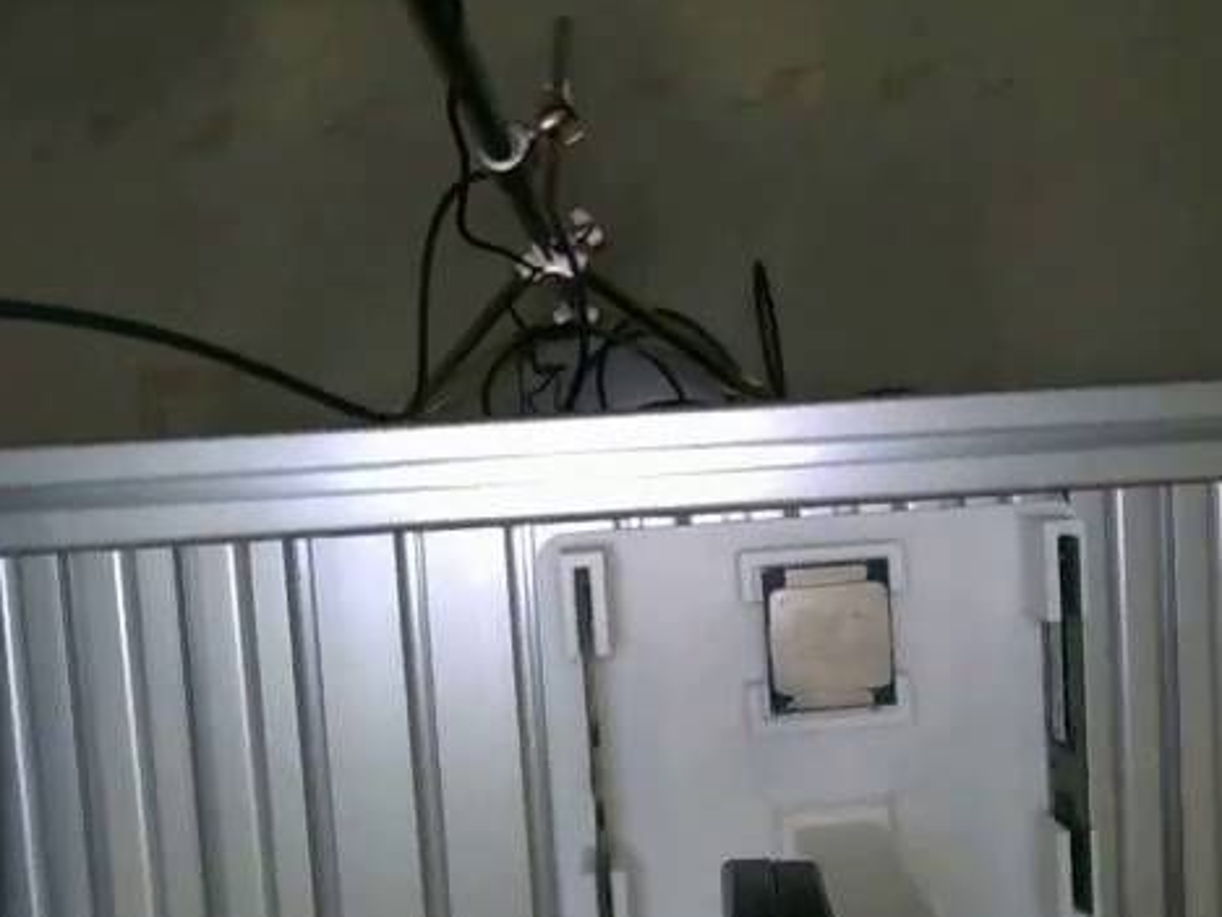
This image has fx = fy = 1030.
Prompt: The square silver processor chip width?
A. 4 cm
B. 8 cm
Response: A

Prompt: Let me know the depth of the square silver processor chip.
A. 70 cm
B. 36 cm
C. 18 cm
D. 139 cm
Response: B

